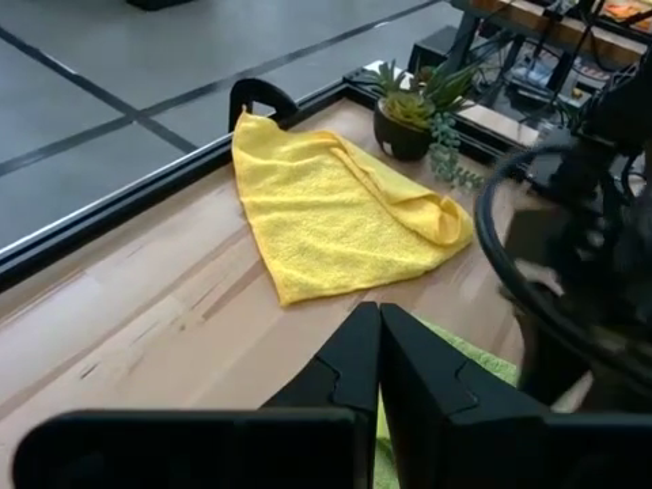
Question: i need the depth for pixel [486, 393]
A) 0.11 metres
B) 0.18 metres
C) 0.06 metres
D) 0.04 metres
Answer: C

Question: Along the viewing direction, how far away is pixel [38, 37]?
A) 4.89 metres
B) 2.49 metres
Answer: B

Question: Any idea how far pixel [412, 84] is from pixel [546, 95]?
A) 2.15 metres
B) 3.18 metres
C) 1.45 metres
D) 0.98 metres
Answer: A

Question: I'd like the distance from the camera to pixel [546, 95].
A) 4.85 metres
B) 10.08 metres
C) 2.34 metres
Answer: C

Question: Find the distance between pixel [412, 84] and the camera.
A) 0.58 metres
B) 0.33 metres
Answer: A

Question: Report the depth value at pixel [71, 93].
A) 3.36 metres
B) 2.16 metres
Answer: B

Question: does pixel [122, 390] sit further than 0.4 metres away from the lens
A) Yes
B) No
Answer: B

